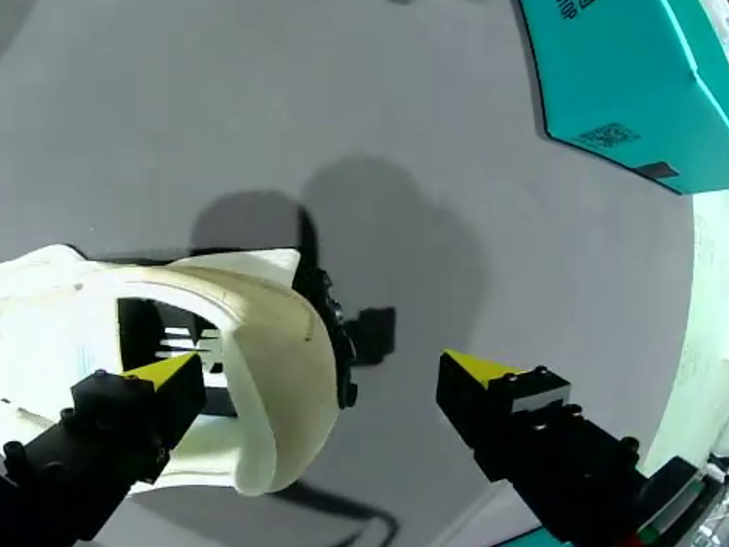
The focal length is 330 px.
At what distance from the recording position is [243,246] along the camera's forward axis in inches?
6.85

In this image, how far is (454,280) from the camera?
0.202 meters

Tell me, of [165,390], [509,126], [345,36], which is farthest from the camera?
[509,126]

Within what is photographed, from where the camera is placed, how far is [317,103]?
0.577 feet

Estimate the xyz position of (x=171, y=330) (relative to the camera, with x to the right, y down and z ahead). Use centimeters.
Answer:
(-8.8, 2.9, 13.3)

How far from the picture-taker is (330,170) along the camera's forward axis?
0.181m

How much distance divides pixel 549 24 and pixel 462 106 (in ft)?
0.396

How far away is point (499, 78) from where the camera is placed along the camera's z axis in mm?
201

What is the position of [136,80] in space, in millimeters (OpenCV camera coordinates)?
(-146, -124, 148)

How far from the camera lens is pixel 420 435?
207 mm

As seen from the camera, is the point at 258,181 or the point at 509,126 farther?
the point at 509,126

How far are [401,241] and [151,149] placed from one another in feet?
0.530

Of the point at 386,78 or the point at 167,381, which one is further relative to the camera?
the point at 386,78

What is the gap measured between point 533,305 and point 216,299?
0.690ft

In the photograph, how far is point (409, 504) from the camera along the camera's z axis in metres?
0.212

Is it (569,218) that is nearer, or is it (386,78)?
(386,78)

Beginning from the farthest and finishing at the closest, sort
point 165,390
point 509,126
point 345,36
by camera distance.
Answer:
point 509,126
point 345,36
point 165,390

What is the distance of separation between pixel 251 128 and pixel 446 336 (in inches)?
6.86

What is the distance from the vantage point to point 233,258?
0.543ft

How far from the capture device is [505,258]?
0.686 feet

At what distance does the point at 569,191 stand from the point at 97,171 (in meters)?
0.338

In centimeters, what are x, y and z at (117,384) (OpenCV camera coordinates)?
(-6.1, 3.1, 6.3)

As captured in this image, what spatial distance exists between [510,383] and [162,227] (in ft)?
0.605
